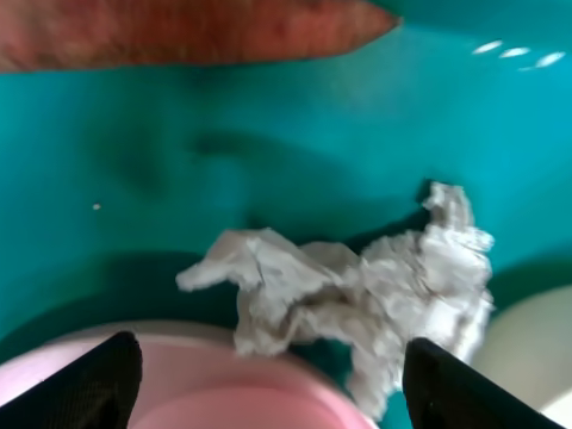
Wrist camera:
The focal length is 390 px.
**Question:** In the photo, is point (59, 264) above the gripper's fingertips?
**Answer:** yes

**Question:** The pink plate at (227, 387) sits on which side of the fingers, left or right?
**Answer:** left

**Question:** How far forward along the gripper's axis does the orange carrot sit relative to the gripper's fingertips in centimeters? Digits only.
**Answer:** 2.6

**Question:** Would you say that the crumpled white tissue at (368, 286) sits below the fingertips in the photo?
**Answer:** no

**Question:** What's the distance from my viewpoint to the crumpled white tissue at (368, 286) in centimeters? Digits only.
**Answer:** 11.2

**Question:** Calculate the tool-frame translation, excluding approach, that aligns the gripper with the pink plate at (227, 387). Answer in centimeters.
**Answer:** 1.5 to the left / 3.5 down

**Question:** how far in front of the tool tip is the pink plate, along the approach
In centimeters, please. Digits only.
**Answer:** 1.9

